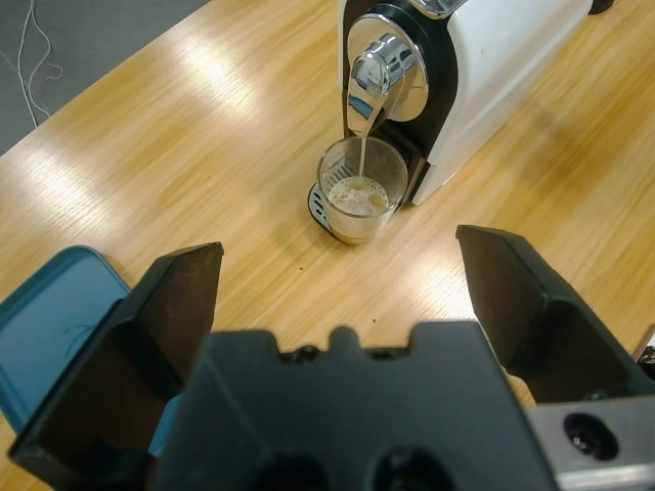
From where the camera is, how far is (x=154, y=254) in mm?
342

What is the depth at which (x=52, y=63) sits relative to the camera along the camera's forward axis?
136.6 cm

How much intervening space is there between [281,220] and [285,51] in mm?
243

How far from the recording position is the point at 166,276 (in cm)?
8.5

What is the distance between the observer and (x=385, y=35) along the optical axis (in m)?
0.178

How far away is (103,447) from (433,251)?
327 millimetres

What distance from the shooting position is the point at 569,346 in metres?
0.072

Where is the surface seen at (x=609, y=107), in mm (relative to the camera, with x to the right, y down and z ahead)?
(360, -206, 386)

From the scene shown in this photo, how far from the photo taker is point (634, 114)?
38.5 cm

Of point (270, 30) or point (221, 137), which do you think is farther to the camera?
point (270, 30)

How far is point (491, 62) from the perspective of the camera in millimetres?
183

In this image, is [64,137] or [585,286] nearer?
[585,286]

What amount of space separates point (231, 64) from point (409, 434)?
48.6 cm

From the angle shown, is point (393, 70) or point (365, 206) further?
point (365, 206)

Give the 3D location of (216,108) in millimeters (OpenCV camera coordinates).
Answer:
(-150, -199, 387)

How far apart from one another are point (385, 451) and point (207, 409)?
27 mm

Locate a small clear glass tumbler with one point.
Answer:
(360, 188)

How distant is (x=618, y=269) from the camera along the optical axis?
336mm
